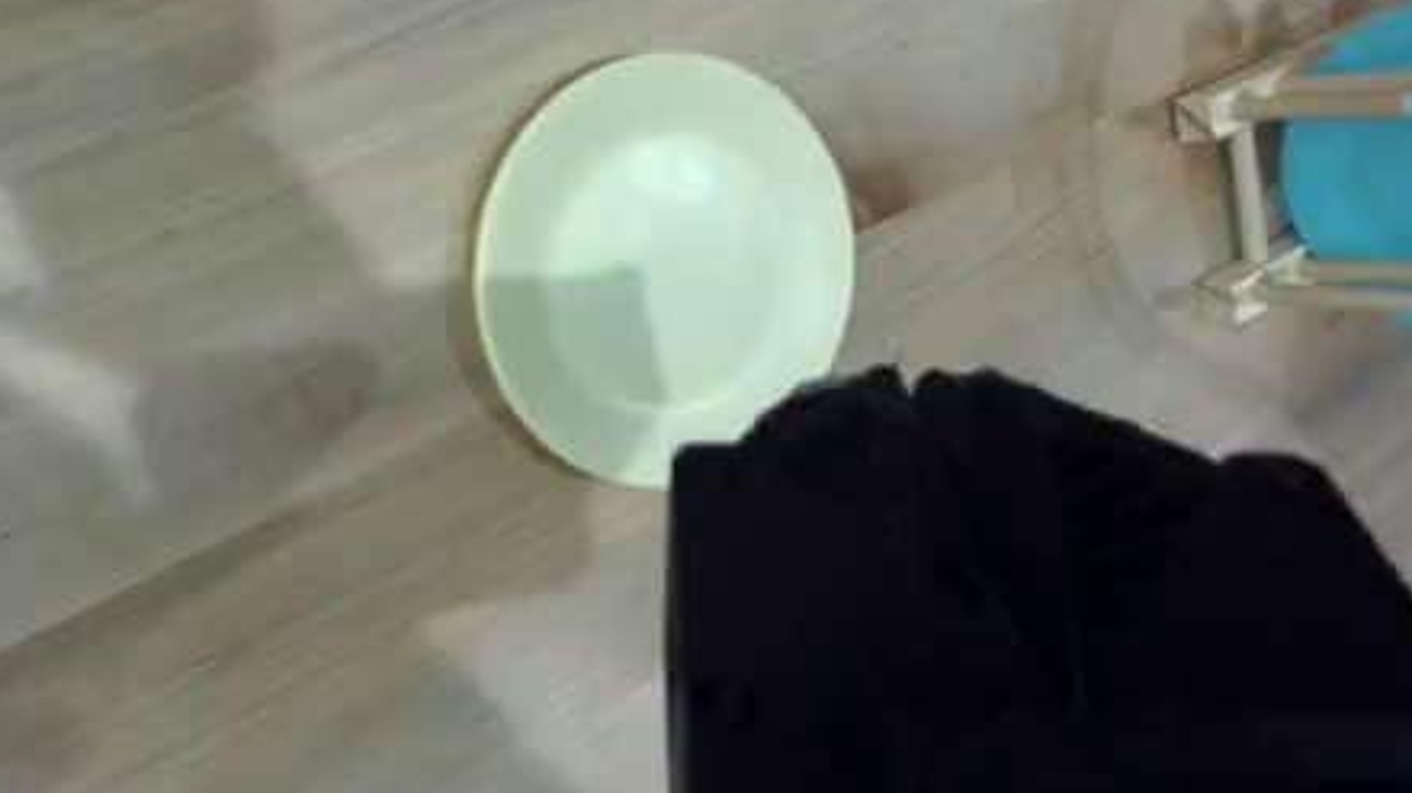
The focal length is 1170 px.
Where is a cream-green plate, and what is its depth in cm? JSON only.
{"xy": [662, 255], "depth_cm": 31.2}
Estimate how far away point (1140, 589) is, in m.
0.141
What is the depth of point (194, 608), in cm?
26.5
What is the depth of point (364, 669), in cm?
28.6
